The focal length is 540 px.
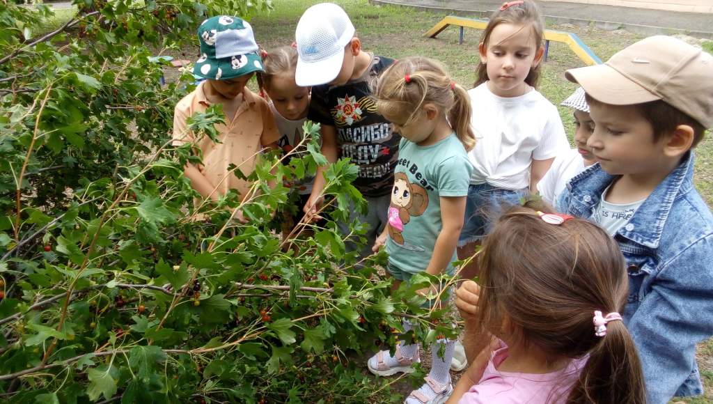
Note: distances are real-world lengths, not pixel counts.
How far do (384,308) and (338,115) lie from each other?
1.37 m

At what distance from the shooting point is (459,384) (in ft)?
4.82

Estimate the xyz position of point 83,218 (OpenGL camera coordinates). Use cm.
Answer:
(-79, -5, -157)

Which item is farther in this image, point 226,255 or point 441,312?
point 441,312

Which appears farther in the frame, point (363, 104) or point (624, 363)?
point (363, 104)

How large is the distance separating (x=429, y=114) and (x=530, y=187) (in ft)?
2.23

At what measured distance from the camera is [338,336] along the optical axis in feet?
4.43

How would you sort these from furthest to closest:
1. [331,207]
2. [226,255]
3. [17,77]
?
1. [331,207]
2. [17,77]
3. [226,255]

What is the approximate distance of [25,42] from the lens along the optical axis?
7.02ft

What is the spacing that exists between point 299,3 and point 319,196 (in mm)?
16761

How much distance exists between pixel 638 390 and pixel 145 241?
1108mm

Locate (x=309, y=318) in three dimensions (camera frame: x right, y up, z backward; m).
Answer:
(-0.12, -0.29, -1.36)

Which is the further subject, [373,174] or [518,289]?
[373,174]

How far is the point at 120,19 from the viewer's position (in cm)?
242

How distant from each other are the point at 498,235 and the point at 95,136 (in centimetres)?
157

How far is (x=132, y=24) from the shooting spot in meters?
2.35

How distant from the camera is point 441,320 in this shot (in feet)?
4.94

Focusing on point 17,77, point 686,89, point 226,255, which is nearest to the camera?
point 226,255

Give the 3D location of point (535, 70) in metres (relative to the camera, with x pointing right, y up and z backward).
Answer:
(0.84, 0.62, -2.54)

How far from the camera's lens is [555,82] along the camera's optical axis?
743cm

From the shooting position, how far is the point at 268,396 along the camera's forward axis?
6.33ft

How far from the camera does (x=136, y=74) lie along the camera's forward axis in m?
2.24

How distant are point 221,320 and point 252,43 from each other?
5.15 feet
